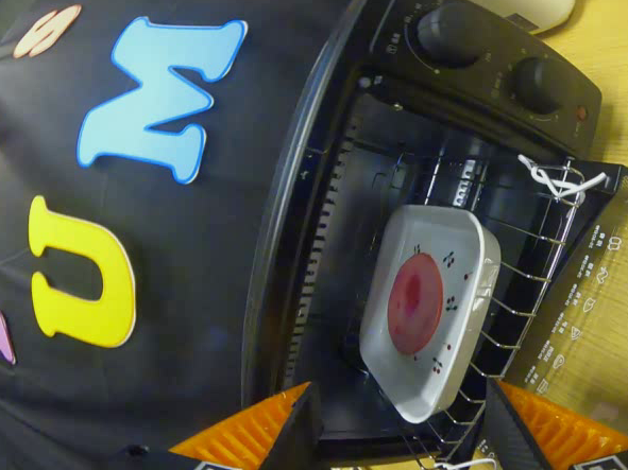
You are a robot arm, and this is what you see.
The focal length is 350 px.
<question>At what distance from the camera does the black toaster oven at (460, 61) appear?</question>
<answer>0.128 meters</answer>
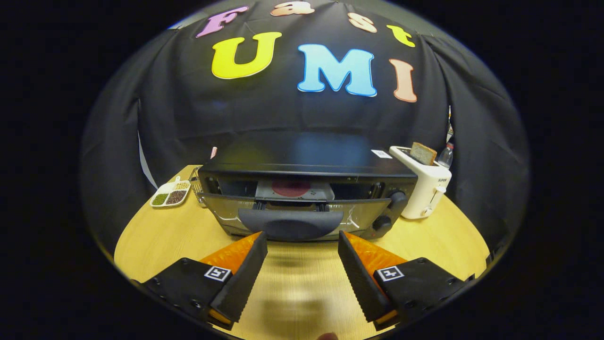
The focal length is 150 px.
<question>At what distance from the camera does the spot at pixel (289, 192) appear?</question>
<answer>0.187 meters</answer>
